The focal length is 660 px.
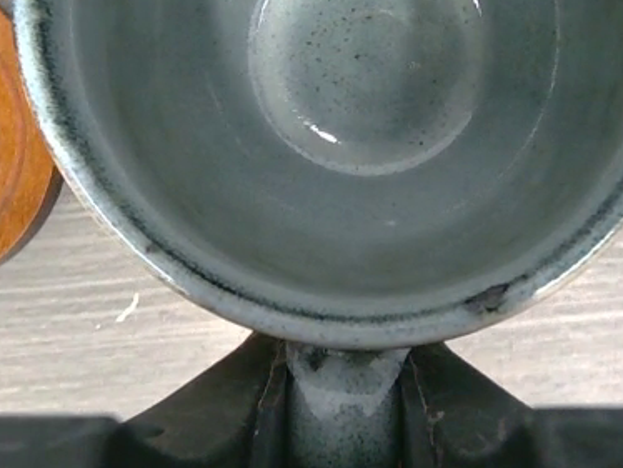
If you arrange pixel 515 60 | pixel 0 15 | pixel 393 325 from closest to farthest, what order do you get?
pixel 393 325, pixel 515 60, pixel 0 15

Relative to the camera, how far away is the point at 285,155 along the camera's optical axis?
0.376ft

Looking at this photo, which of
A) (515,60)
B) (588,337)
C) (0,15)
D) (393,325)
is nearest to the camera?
(393,325)

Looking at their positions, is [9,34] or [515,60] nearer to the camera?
[515,60]

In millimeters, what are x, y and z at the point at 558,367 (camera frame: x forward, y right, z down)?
(242, 94, 50)

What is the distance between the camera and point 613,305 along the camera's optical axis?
239mm

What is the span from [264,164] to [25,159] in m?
0.14

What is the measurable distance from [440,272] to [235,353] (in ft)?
0.13

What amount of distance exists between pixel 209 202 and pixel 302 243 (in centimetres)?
1.5

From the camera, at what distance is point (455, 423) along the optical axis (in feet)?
0.25

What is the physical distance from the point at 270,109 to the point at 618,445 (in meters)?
0.09

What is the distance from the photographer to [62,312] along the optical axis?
241 millimetres

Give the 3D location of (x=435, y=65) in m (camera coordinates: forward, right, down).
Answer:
(0.113, 0.022, -0.030)

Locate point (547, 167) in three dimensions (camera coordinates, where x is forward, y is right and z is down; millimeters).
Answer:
(91, 34, -10)

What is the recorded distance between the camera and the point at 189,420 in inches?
3.09

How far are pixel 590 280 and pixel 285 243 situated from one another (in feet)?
0.58

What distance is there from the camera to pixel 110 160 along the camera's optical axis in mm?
81

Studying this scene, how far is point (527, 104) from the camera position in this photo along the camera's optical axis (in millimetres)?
101

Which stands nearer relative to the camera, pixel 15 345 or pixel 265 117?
pixel 265 117

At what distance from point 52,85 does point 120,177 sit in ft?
0.04

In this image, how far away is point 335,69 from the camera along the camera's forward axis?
0.378 ft

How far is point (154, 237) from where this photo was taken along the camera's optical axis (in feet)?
0.26

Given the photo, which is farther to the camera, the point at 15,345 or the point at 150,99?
the point at 15,345
